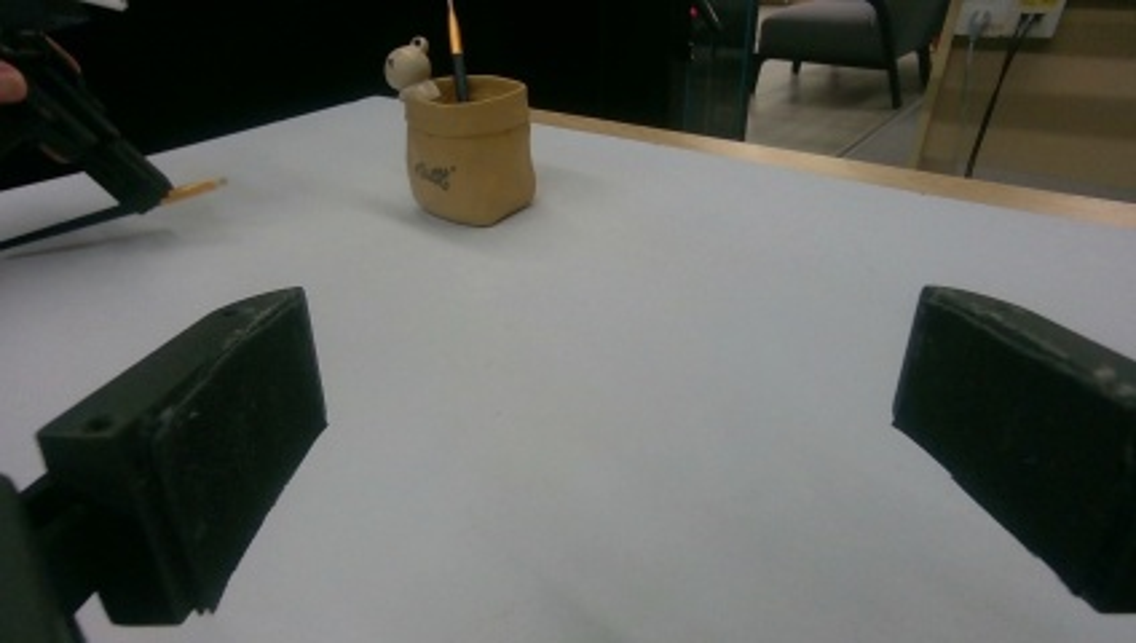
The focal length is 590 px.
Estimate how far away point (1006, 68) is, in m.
1.228
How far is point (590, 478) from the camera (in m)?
0.198
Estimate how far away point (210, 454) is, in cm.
6.4
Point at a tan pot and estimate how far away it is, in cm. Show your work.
Position in the image: (470, 148)
Edges: (465, 75), (473, 225)
Size in pixels = sqrt((473 - 465)^2 + (225 - 75)^2) = 150 px
True size: about 9.3 cm
Distance = focal length * true size / size in pixels = 590 * 9.3 / 150 = 36.6 cm
